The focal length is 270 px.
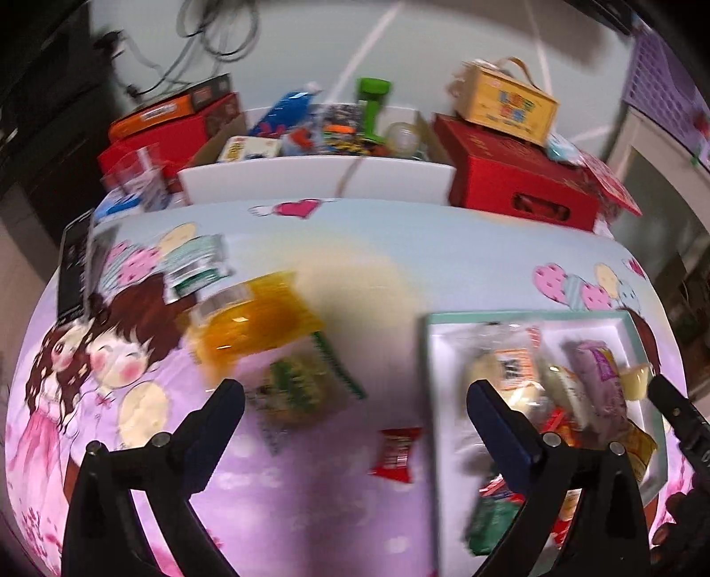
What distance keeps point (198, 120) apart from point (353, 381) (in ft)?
1.63

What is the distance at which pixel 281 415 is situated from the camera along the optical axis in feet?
0.54

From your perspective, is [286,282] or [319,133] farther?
[319,133]

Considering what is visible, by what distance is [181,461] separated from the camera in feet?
0.19

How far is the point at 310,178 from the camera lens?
1.104ft

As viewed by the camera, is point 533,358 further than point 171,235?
No

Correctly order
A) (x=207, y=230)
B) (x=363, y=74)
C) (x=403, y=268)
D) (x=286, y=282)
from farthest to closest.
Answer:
(x=363, y=74) > (x=207, y=230) > (x=403, y=268) > (x=286, y=282)

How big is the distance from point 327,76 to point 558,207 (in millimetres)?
540

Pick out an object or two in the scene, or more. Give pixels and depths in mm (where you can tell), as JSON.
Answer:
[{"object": "yellow carry case", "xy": [506, 102], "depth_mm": 365}, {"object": "orange-yellow bag", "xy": [258, 324], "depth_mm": 188}, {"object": "white box", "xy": [320, 178], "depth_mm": 336}, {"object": "green-white pack", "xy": [195, 266], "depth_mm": 223}, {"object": "green-printed clear pack", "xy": [302, 391]}, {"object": "purple pack", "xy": [597, 377]}]

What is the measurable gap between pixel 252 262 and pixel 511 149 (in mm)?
494

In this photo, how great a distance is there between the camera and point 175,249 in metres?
0.24

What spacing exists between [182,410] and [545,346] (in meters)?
0.33

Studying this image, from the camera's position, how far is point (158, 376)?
18.5cm

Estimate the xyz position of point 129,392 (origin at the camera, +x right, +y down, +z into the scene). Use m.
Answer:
(-0.199, 0.077, 0.172)

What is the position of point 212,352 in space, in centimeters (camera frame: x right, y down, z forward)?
(-10.1, 3.4, 17.6)

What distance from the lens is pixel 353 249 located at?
273 mm

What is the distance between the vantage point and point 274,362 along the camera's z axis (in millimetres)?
185

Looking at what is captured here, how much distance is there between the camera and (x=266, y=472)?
157mm
